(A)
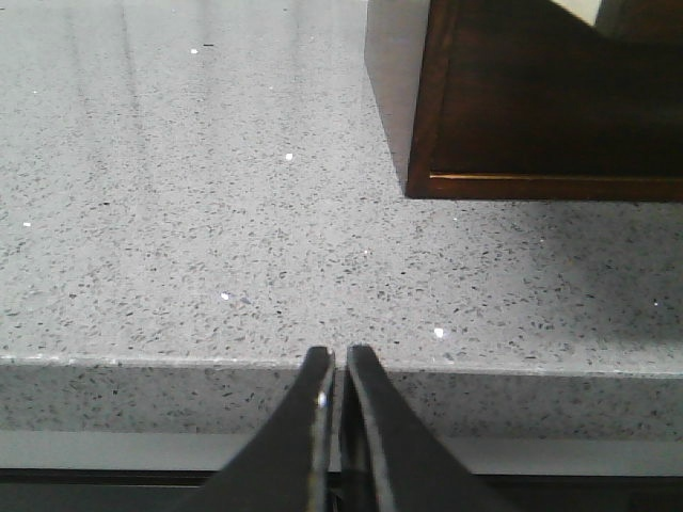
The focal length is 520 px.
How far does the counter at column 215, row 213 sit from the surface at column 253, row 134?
9.6 cm

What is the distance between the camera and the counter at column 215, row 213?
25.6 cm

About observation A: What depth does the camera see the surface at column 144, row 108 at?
36.2 cm

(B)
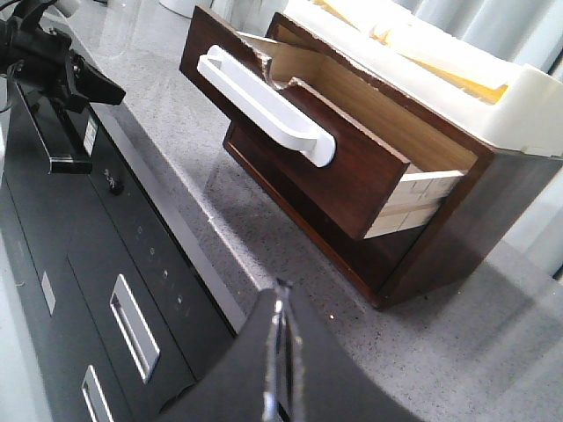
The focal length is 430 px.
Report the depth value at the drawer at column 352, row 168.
34.8 cm

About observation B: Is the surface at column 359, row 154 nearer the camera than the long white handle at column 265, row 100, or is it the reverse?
the surface at column 359, row 154

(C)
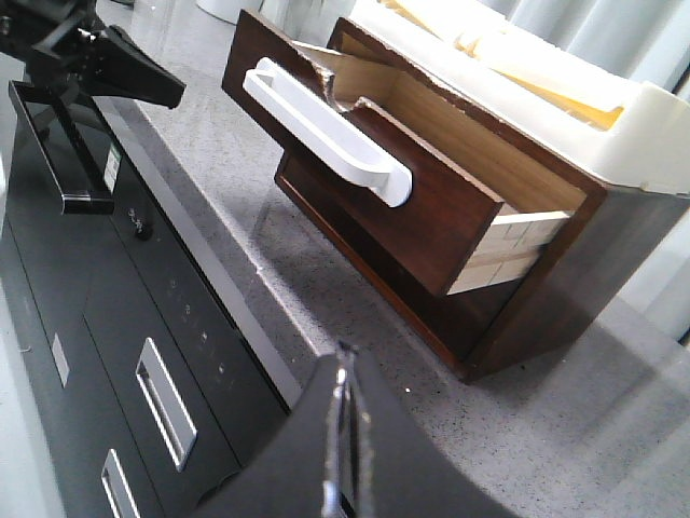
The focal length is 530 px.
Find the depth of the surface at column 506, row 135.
44.0 cm

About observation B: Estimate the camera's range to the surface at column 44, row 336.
106.8 cm

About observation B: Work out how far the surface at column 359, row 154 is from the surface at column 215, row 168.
30.2 cm

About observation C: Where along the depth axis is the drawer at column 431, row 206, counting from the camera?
34.8 cm

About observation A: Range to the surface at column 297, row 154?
31.4 cm

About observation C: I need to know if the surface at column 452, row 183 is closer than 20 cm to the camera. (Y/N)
N

